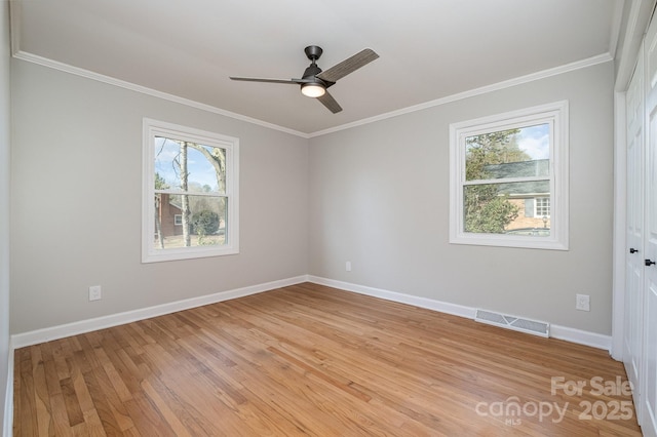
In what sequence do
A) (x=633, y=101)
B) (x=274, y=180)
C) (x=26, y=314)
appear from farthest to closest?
(x=274, y=180), (x=26, y=314), (x=633, y=101)

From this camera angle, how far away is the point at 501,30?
2.28 metres

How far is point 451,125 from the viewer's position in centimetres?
352

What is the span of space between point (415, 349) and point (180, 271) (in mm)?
2836

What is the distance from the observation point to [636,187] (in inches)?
72.7

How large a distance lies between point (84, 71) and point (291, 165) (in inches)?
108

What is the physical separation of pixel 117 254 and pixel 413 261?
3.43 m

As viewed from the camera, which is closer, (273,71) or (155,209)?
(273,71)

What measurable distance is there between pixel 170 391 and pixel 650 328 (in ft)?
9.04

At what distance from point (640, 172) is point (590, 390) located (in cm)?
145

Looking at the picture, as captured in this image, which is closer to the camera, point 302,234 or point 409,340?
point 409,340

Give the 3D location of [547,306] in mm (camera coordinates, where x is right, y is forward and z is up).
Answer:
(2146, 2885, -859)

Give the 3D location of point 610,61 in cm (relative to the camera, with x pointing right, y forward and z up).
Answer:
(245, 256, 137)

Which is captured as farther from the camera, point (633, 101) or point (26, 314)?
point (26, 314)

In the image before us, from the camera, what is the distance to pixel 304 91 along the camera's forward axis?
248cm

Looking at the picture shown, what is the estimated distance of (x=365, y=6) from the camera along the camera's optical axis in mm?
2029

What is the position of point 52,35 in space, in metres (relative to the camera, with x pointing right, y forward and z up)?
(-2.19, 2.34, 1.46)

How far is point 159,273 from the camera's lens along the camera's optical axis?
3455 millimetres

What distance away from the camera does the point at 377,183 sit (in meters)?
4.23

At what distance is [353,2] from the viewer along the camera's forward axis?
6.54ft

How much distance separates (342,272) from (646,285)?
3.45m

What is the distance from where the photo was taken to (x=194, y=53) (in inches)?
103

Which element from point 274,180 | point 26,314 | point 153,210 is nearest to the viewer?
point 26,314
